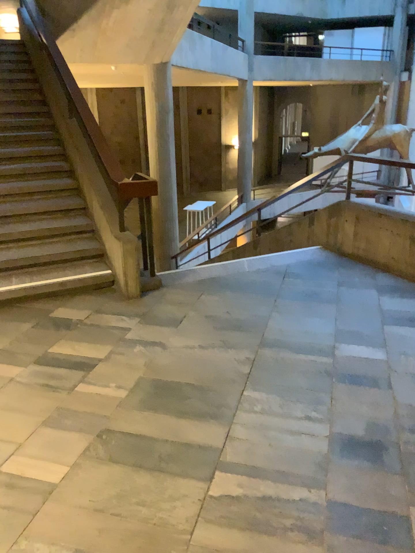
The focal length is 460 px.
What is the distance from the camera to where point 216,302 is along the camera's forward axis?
3570 mm

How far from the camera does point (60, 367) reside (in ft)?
8.95

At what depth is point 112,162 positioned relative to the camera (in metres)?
3.69

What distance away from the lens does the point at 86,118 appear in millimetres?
4363

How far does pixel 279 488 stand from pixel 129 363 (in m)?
1.24

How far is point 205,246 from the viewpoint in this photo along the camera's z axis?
16.0 ft

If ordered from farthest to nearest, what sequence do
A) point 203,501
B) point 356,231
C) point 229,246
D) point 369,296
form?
point 229,246
point 356,231
point 369,296
point 203,501

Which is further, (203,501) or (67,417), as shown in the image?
(67,417)

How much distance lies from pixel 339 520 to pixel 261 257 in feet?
10.2

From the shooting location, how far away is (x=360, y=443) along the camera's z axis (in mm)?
2045

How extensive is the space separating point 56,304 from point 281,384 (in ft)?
6.39

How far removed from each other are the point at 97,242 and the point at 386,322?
2.49 m

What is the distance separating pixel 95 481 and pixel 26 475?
30 centimetres

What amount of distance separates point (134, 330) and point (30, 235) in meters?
1.65

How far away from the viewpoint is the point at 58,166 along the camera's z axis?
15.9ft

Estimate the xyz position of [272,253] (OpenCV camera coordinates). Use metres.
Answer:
(0.68, -0.18, 4.72)

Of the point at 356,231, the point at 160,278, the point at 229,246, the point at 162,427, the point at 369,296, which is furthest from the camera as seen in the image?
the point at 229,246

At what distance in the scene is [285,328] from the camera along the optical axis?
10.2 feet

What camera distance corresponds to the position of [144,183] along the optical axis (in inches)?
139

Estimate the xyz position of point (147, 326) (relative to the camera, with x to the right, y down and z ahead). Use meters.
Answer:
(-0.42, 0.39, 3.22)

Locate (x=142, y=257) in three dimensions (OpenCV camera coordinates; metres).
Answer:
(-0.54, -0.11, 3.86)

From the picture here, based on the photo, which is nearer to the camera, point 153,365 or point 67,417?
point 67,417

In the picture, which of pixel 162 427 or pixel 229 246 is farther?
pixel 229 246
